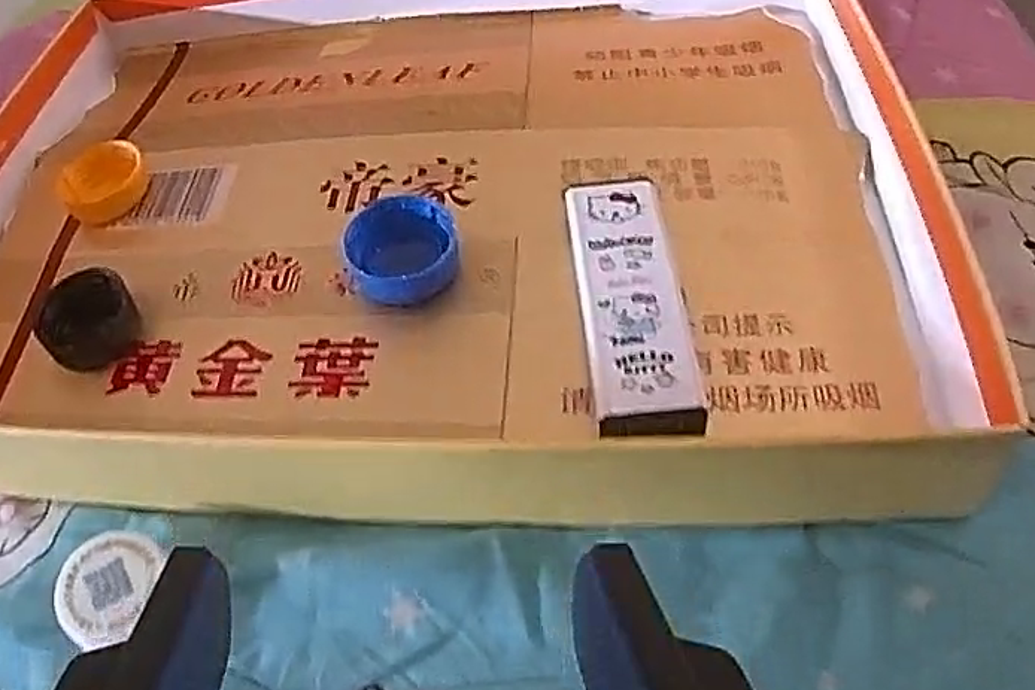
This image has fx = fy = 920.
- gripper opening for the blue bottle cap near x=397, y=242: 0.03 meters.
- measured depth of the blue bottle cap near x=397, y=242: 0.26 meters.
